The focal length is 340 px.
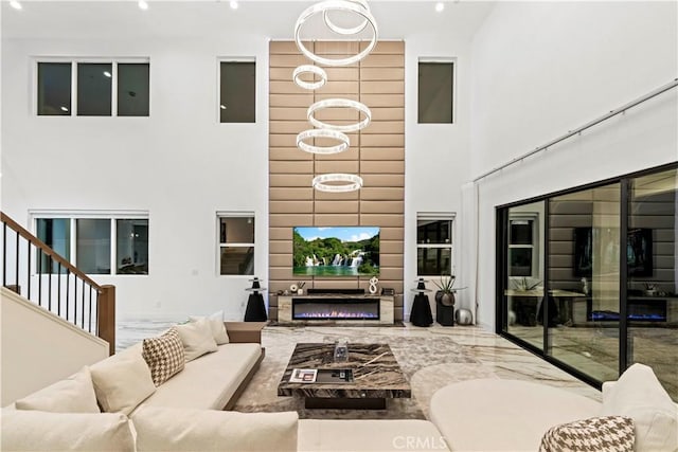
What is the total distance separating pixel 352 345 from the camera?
12.5ft

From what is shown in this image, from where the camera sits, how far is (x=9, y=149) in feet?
22.0

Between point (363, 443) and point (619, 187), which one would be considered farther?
point (619, 187)

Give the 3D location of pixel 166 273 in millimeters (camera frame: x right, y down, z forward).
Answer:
(-3389, 939, 6734)

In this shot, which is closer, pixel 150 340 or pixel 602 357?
pixel 150 340

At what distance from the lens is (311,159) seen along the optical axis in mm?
6824

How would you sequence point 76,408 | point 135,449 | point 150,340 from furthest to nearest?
point 150,340, point 76,408, point 135,449

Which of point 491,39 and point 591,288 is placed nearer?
point 591,288

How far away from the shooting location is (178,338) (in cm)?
306

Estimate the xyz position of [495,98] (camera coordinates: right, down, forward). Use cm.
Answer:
(269, -219, 588)

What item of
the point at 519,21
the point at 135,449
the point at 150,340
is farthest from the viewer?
the point at 519,21

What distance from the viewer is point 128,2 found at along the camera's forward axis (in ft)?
19.3

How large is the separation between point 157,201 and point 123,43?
328 centimetres

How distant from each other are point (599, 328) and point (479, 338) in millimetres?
2002

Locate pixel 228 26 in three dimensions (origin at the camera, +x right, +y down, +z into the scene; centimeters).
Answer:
(-212, -381, 654)

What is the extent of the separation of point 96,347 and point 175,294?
360 cm

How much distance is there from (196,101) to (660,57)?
691 cm

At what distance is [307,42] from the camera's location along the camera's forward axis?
6934 millimetres

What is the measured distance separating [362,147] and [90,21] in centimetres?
559

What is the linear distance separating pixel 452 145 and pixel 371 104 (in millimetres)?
1838

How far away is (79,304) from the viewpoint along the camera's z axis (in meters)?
6.78

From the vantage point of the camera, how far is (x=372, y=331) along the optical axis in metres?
5.86

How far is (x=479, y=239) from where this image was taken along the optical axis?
6477 mm
